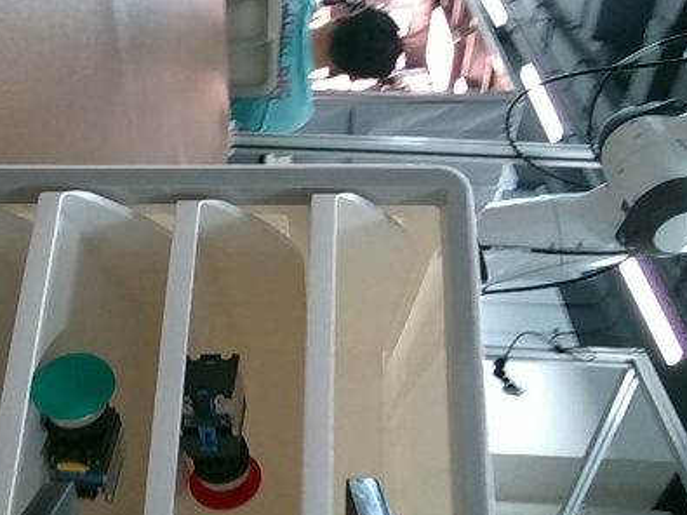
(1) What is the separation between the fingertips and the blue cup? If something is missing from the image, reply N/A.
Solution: N/A
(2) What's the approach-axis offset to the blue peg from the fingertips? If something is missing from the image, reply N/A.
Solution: N/A
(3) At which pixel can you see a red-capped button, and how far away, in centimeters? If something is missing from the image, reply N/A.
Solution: (x=221, y=439), 31.7 cm
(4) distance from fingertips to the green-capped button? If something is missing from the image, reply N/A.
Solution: Approximately 15.9 cm
